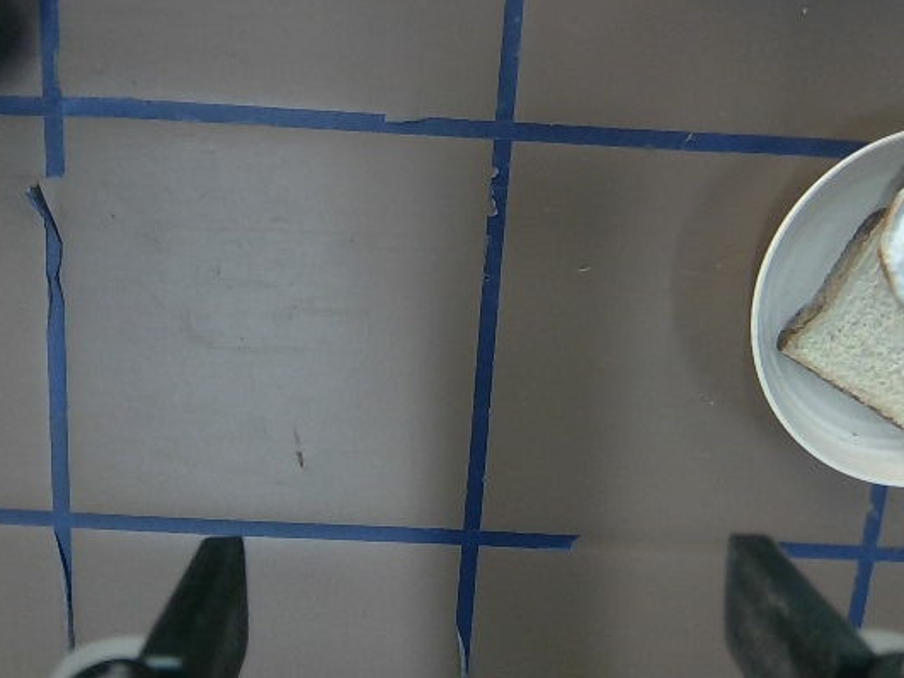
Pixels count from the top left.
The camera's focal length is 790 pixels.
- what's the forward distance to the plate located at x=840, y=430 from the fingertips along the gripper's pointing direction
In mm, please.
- 290mm.
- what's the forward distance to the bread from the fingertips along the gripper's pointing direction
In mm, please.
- 276mm.
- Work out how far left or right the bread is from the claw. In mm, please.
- Right 242mm.
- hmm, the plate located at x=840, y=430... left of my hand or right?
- Right.
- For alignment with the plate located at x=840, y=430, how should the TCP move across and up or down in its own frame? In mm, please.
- Right 228mm, down 66mm.
